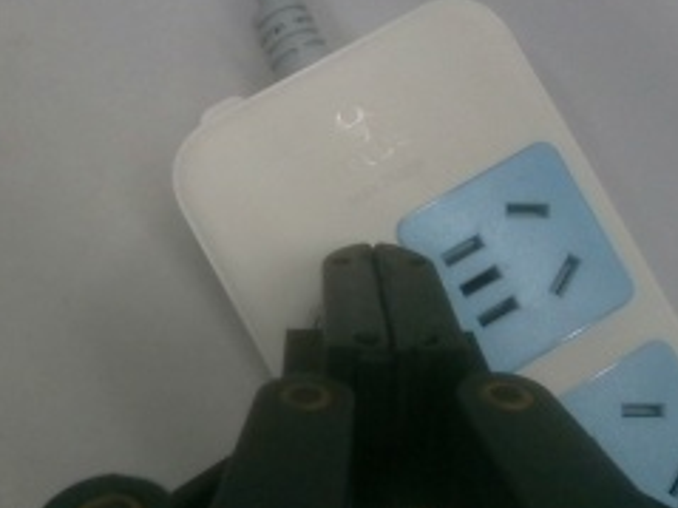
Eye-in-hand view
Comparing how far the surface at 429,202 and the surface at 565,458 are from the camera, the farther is the surface at 429,202.
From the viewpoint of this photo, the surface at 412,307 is 0.081 m away.
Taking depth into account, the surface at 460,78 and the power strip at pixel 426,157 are 0.016 m apart.
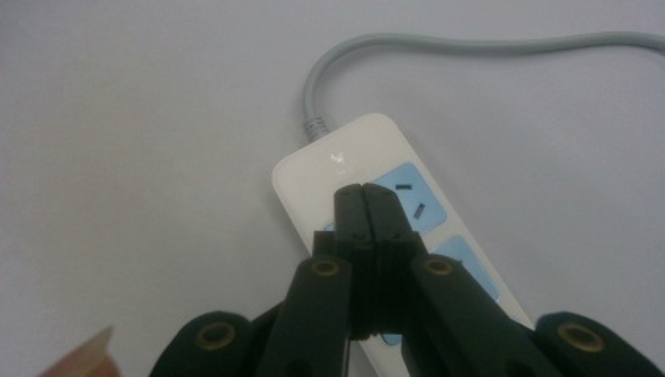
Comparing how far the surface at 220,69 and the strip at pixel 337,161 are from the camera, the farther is the surface at 220,69.
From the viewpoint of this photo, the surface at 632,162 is 0.200 m away.
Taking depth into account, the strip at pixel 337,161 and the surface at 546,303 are 0.134 m apart.
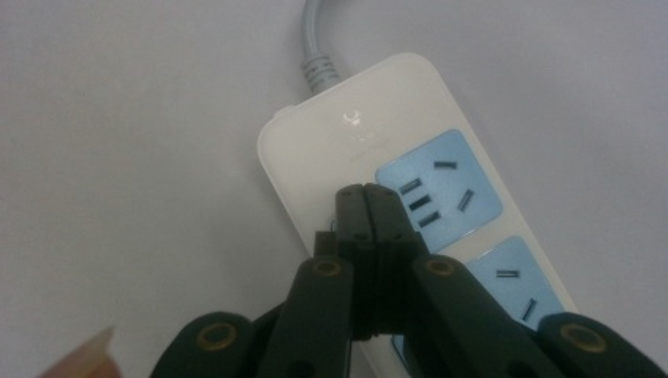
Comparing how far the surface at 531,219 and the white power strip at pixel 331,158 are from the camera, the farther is the surface at 531,219.
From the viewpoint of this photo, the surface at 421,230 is 0.115 m away.
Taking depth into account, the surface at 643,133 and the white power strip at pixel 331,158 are 0.143 m apart.
